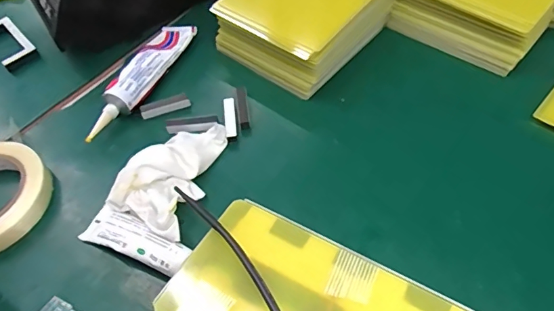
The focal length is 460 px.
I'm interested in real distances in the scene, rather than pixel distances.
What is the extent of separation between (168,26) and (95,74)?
0.346 ft

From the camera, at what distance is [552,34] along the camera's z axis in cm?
48.9

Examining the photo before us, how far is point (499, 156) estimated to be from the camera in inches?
16.07

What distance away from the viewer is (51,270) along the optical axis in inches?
15.15

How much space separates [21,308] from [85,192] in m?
0.114

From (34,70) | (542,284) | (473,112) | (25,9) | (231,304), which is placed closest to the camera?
(231,304)

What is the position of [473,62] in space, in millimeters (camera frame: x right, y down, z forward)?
(205, -97, 485)

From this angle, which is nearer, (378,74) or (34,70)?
(378,74)

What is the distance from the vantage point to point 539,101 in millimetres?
439

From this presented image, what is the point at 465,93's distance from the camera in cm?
45.7

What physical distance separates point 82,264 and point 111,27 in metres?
0.310

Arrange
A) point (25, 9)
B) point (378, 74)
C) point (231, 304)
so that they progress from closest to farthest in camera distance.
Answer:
point (231, 304)
point (378, 74)
point (25, 9)

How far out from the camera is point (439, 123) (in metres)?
0.439

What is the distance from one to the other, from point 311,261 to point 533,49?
0.399 metres

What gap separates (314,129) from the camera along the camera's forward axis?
0.466 m

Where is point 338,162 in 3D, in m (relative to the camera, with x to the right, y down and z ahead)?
(0.059, 0.007, 0.437)

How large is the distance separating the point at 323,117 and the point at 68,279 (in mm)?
278

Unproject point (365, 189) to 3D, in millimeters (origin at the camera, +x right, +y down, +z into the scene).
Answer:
(80, 31, 413)

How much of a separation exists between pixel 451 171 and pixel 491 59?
0.146 meters

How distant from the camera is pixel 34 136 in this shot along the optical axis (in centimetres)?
48.4

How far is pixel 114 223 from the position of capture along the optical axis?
391mm

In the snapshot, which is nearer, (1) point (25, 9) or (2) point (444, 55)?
(2) point (444, 55)

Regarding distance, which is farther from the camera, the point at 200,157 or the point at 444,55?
the point at 444,55
